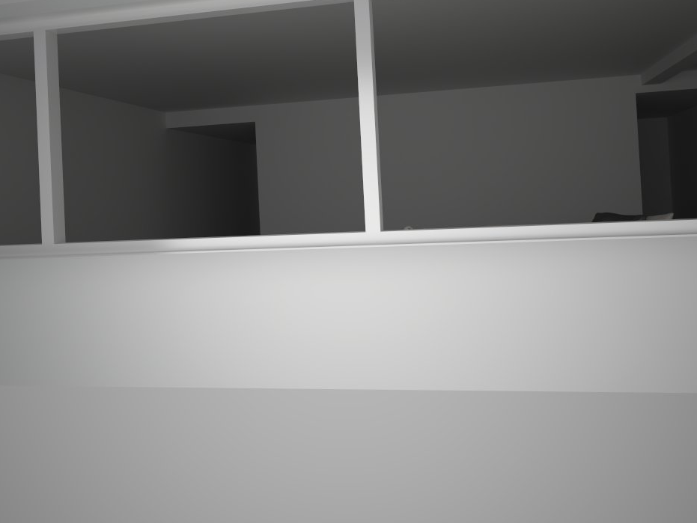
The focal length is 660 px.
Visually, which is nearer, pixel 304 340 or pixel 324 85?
pixel 304 340

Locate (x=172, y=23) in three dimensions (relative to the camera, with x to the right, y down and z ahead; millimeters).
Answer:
(-1337, -1797, 4821)

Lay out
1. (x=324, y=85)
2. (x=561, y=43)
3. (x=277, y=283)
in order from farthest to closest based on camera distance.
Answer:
1. (x=324, y=85)
2. (x=561, y=43)
3. (x=277, y=283)

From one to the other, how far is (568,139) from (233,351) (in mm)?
6185

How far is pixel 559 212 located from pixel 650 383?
5418 mm

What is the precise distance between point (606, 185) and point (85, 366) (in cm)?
683

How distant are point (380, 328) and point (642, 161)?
10.1 metres

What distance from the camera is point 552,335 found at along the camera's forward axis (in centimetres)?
370

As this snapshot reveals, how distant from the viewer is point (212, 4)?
355cm

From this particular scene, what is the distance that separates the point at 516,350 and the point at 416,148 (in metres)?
5.66

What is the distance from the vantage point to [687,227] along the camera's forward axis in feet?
10.5

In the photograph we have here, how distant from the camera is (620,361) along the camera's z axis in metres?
3.65

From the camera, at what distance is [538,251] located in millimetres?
3663

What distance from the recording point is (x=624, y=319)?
361 centimetres

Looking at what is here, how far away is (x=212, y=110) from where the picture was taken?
9.55 m

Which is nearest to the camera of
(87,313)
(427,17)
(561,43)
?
(87,313)

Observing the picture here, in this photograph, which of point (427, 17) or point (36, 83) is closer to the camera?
point (36, 83)

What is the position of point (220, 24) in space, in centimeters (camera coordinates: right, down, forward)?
(-99, -182, 491)

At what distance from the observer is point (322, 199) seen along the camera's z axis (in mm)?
9373

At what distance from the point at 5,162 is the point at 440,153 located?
5.33 m

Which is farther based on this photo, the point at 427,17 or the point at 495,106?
the point at 495,106

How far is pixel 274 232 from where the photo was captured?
31.4 ft

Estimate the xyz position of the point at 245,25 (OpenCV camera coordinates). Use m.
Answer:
(-0.81, -1.84, 4.99)
